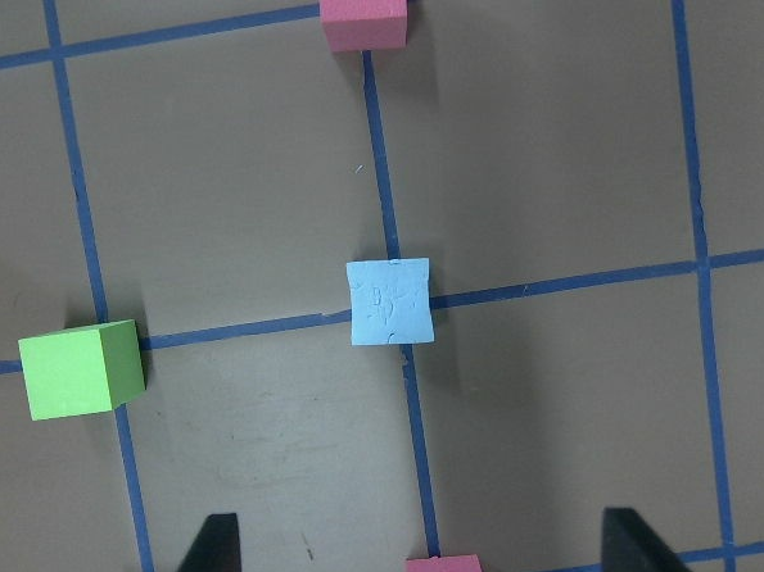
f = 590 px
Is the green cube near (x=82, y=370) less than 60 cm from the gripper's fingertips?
yes
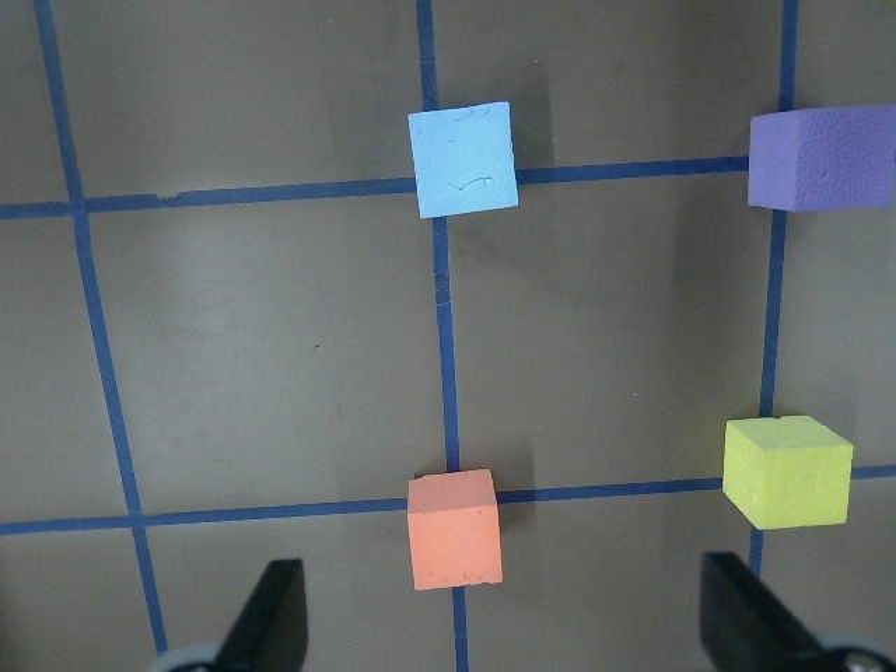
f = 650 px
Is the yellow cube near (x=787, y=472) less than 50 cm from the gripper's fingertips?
yes
